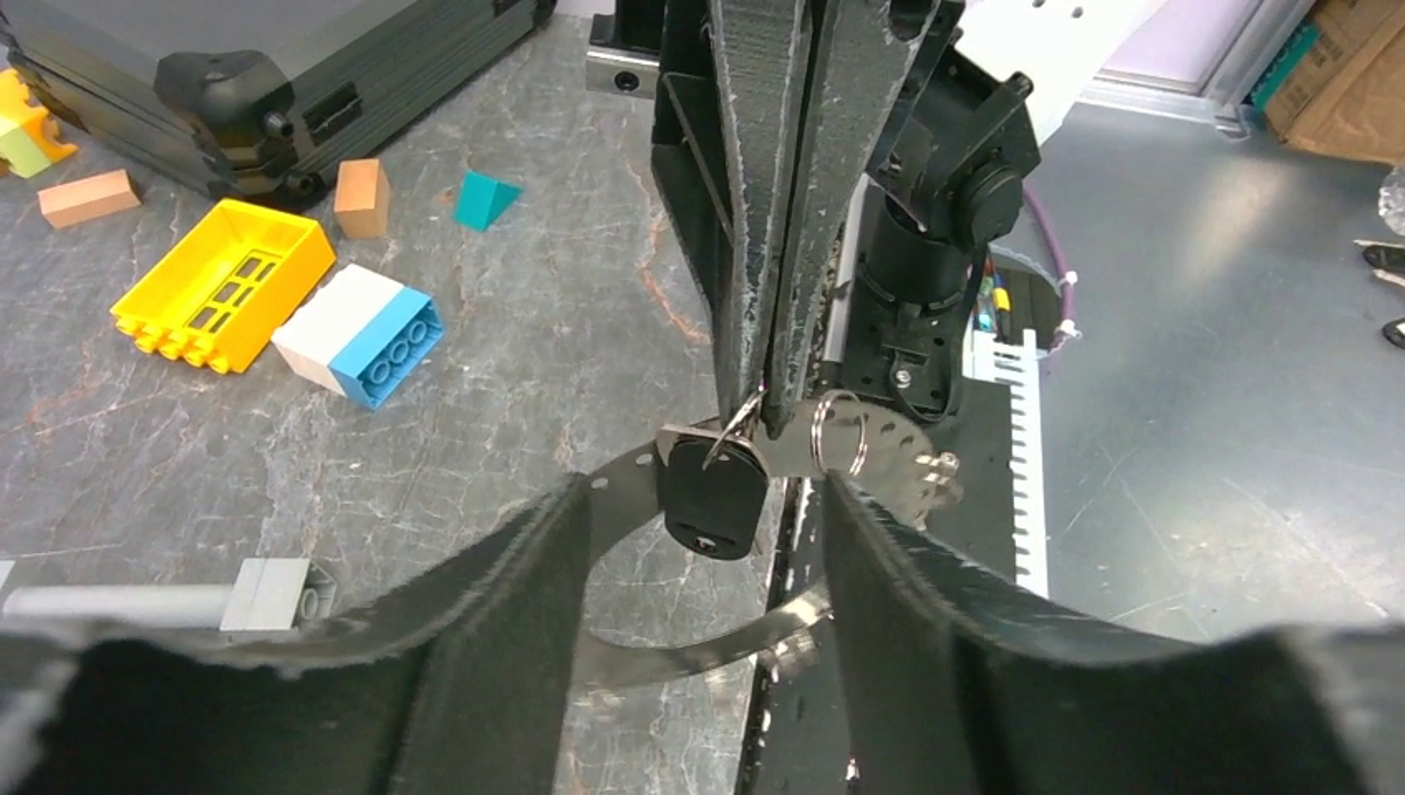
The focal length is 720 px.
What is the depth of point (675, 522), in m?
0.159
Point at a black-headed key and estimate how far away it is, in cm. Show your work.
Location: (718, 514)
Opposite edges: (658, 486), (761, 507)
Size in the image = √((761 - 658)² + (507 - 486)²) = 105 px
Physical size ≈ 2.2 cm
Distance from the camera = focal length × physical size / size in the image = 720 × 2.2 / 105 = 15.1 cm
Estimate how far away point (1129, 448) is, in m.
0.403
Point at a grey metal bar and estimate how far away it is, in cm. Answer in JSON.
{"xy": [116, 598], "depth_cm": 30.7}
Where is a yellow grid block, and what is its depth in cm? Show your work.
Location: (224, 282)
Opposite edges: (161, 355), (300, 217)
Size in the image = √((300 - 161)² + (355 - 217)²) = 196 px
Physical size ≈ 10.8 cm
Distance from the camera = focal length × physical size / size in the image = 720 × 10.8 / 196 = 39.7 cm
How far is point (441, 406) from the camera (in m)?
0.398
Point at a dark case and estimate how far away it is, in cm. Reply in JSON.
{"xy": [249, 67], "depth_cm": 40.3}
